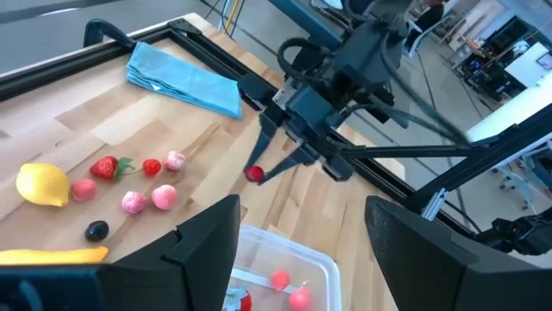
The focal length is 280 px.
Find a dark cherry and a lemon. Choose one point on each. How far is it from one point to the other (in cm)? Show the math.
Dark cherry: pixel (97, 232), depth ≈ 31.7 cm
Lemon: pixel (43, 185), depth ≈ 30.3 cm
Difference across the image ≈ 7.5 cm
Depth difference = 31.7 − 30.3 = 1.4 cm
Straight-line distance = √(difference across the image² + depth difference²) = √(7.5² + 1.4²) = 7.6 cm
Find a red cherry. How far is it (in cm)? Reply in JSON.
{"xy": [254, 173], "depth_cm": 35.4}
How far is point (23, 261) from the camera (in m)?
0.26
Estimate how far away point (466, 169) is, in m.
0.58
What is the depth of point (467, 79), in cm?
483.6
